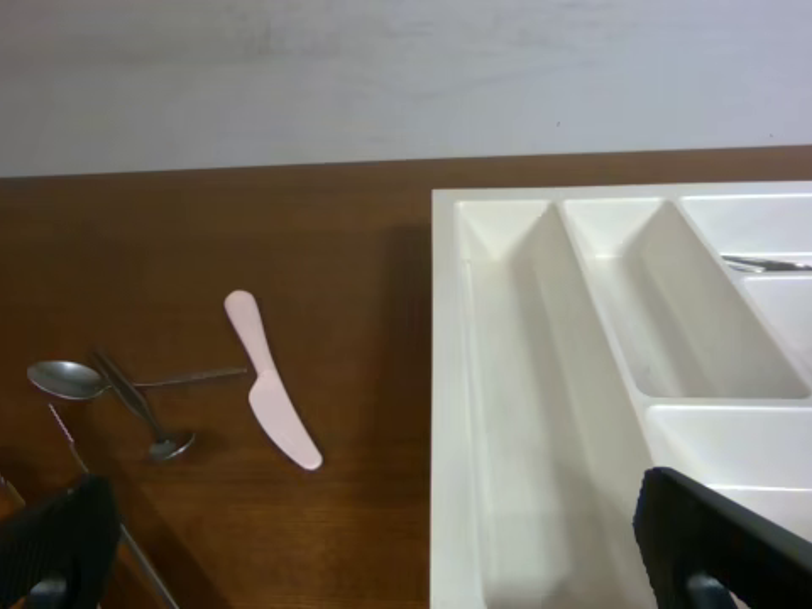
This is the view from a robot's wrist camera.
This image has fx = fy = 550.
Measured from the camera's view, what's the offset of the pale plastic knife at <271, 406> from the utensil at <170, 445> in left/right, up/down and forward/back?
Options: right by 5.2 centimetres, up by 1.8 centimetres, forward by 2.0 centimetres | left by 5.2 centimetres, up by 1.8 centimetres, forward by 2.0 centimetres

right by 5.2 centimetres, up by 1.8 centimetres, forward by 2.0 centimetres

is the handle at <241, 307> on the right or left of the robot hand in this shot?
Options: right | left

left

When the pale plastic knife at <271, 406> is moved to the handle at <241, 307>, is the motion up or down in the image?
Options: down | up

up

